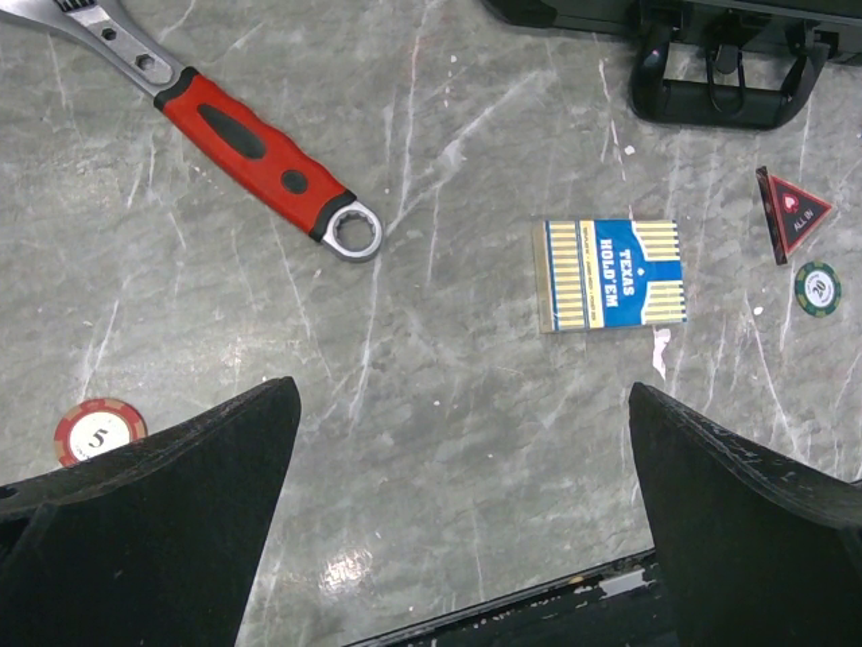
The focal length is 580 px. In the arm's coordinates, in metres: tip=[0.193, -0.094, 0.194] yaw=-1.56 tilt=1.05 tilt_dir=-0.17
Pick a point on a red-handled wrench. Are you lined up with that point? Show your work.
Red-handled wrench: pixel (249, 148)
Going straight down, the gripper lands at: (375, 399)
Error right in the picture ≈ -0.073 m
Error up in the picture ≈ 0.129 m
Picture right, in the arm's axes = (cos(yaw), sin(yaw)) = (cos(-1.56), sin(-1.56)) = (0.011, -1.000)
Picture up, in the arm's axes = (-sin(yaw), cos(yaw)) = (1.000, 0.011)
Move = error right · picture right + error up · picture up = -0.073 · (0.011, -1.000) + 0.129 · (1.000, 0.011) = (0.128, 0.074) m
New position = tip + move = (0.193, -0.094) + (0.128, 0.074) = (0.321, -0.020) m
Length of the move = √(0.128² + 0.074²) = 0.148 m
Lined up (within 0.02 m)? 0.148 ≥ 0.02, so no
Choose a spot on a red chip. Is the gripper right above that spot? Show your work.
Red chip: pixel (103, 425)
Going straight down, the gripper lands at: (375, 399)
Error right in the picture ≈ -0.134 m
Error up in the picture ≈ -0.016 m
Picture right, in the arm's axes = (cos(yaw), sin(yaw)) = (cos(-1.56), sin(-1.56)) = (0.011, -1.000)
Picture up, in the arm's axes = (-sin(yaw), cos(yaw)) = (1.000, 0.011)
Move = error right · picture right + error up · picture up = -0.134 · (0.011, -1.000) + (-0.016) · (1.000, 0.011) = (-0.017, 0.134) m
New position = tip + move = (0.193, -0.094) + (-0.017, 0.134) = (0.176, 0.040) m
Length of the move = √((-0.017)² + 0.134²) = 0.135 m
Lined up (within 0.02 m)? 0.135 ≥ 0.02, so no
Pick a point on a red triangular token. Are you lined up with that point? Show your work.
Red triangular token: pixel (798, 209)
Going straight down, the gripper lands at: (375, 399)
Error right in the picture ≈ 0.290 m
Error up in the picture ≈ 0.138 m
Picture right, in the arm's axes = (cos(yaw), sin(yaw)) = (cos(-1.56), sin(-1.56)) = (0.011, -1.000)
Picture up, in the arm's axes = (-sin(yaw), cos(yaw)) = (1.000, 0.011)
Move = error right · picture right + error up · picture up = 0.290 · (0.011, -1.000) + 0.138 · (1.000, 0.011) = (0.141, -0.288) m
New position = tip + move = (0.193, -0.094) + (0.141, -0.288) = (0.334, -0.382) m
Length of the move = √(0.141² + (-0.288)²) = 0.321 m
Lined up (within 0.02 m)? 0.321 ≥ 0.02, so no
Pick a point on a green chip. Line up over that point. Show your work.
Green chip: pixel (816, 282)
Going straight down, the gripper lands at: (375, 399)
Error right in the picture ≈ 0.309 m
Error up in the picture ≈ 0.088 m
Picture right, in the arm's axes = (cos(yaw), sin(yaw)) = (cos(-1.56), sin(-1.56)) = (0.011, -1.000)
Picture up, in the arm's axes = (-sin(yaw), cos(yaw)) = (1.000, 0.011)
Move = error right · picture right + error up · picture up = 0.309 · (0.011, -1.000) + 0.088 · (1.000, 0.011) = (0.091, -0.308) m
New position = tip + move = (0.193, -0.094) + (0.091, -0.308) = (0.284, -0.402) m
Length of the move = √(0.091² + (-0.308)²) = 0.321 m
Lined up already (within 0.02 m)? 0.321 ≥ 0.02, so no
